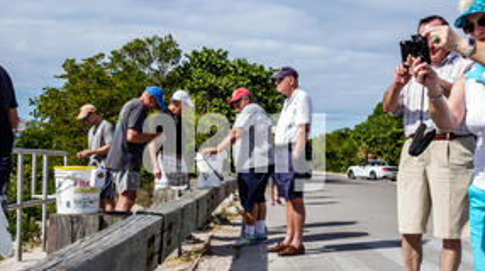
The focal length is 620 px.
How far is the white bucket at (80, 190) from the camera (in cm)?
402.1
